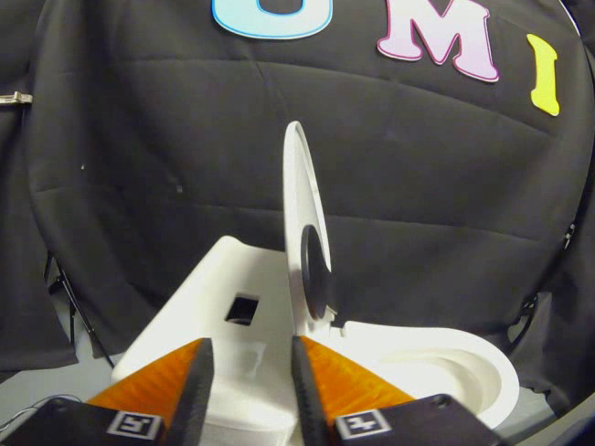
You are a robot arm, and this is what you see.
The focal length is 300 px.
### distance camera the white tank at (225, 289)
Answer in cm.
36.3 centimeters

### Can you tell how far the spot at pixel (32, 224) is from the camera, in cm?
66.9 centimeters

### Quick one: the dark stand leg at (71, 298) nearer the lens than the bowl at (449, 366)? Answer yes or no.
no

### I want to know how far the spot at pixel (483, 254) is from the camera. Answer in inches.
31.7 inches

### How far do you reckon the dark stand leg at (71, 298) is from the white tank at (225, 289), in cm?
92.3 centimeters

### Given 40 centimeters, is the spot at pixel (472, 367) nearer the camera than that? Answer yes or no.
no

